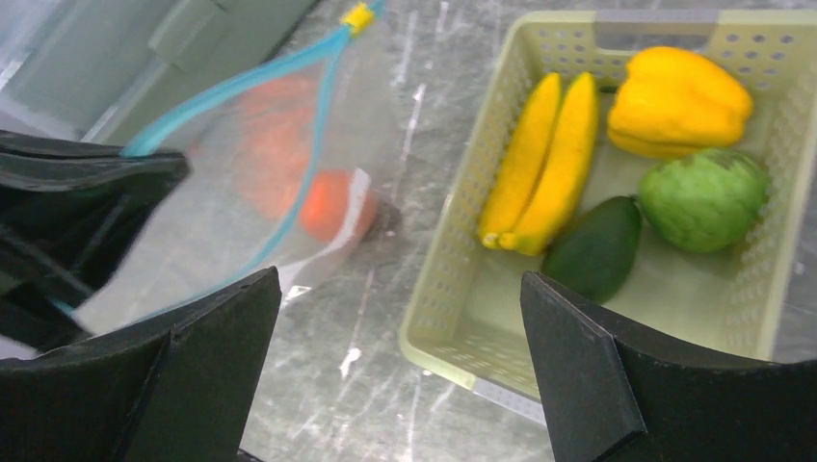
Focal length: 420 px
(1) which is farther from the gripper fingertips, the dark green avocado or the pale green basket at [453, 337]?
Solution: The pale green basket
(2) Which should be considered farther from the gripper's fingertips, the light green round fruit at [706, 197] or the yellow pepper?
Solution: The yellow pepper
